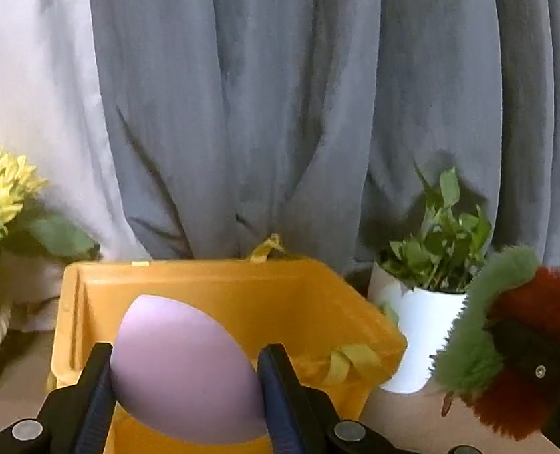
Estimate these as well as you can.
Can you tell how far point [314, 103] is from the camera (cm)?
The camera is 49.2 centimetres from point [314, 103].
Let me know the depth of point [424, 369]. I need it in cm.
The depth is 48.1 centimetres.
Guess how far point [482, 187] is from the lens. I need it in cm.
Close to 52.0 centimetres.
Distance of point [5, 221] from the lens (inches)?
Its depth is about 11.2 inches.
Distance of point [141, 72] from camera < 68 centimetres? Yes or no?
yes
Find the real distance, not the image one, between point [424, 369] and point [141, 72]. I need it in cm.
~49.2 centimetres
